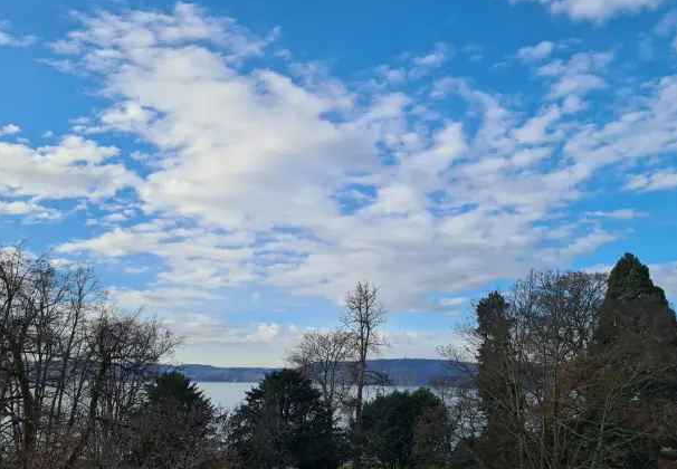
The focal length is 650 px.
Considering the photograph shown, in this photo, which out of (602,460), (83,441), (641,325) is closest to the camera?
(83,441)

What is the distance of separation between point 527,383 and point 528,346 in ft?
4.56

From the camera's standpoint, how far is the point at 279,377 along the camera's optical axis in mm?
35414

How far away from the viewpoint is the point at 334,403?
41852 millimetres

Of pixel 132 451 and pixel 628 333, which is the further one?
pixel 628 333

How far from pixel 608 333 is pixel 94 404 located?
832 inches

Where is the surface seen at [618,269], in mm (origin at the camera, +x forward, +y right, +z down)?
(39620, 17082, 2150)

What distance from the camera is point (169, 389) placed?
30.2 m

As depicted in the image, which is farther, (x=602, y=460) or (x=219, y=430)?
(x=219, y=430)

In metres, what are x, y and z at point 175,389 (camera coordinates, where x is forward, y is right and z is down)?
(30.27, -7.56, 7.20)

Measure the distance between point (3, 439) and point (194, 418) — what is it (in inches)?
285

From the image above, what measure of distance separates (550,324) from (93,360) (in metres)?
18.5

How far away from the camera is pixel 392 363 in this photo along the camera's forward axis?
74.7m

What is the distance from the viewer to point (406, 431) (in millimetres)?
38263

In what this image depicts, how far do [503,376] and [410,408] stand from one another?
1548 cm

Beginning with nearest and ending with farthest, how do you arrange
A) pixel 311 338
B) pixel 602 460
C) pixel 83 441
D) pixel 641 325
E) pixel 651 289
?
pixel 83 441, pixel 602 460, pixel 641 325, pixel 651 289, pixel 311 338

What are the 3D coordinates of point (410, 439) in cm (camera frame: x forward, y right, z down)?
(3835, 426, 1211)

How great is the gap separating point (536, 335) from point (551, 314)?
154 cm

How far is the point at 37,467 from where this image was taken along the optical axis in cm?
1495

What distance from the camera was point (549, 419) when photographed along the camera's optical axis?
2369 cm

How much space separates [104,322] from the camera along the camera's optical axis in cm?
2960

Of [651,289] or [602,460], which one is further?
[651,289]

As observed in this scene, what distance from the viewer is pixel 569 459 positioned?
78.6 feet
